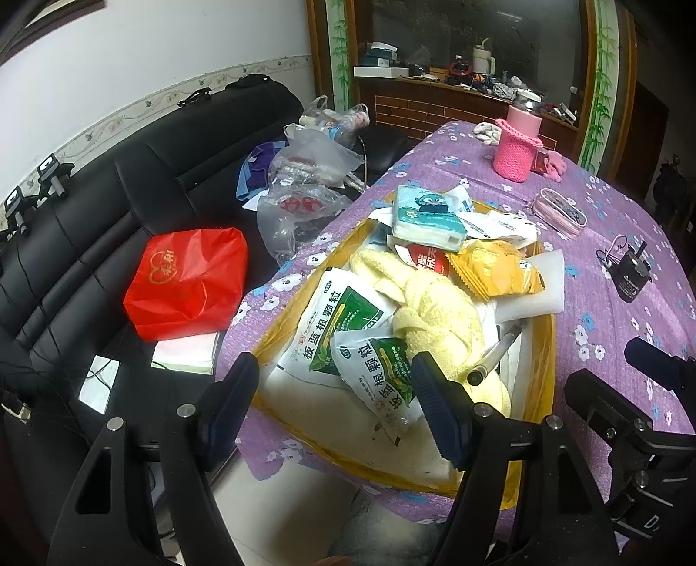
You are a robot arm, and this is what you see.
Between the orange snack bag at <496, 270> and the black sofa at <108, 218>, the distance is 969 millimeters.
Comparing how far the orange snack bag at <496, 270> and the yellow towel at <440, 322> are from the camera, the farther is the orange snack bag.
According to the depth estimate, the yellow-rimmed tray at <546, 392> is 123 millimeters from the camera.
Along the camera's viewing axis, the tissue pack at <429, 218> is 182 millimeters out.
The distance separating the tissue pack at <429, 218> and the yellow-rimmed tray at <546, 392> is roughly 148 millimeters.
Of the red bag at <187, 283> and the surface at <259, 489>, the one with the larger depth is the red bag at <187, 283>.
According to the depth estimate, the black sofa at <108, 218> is 613 millimeters from the camera.
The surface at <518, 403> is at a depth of 148 millimeters.
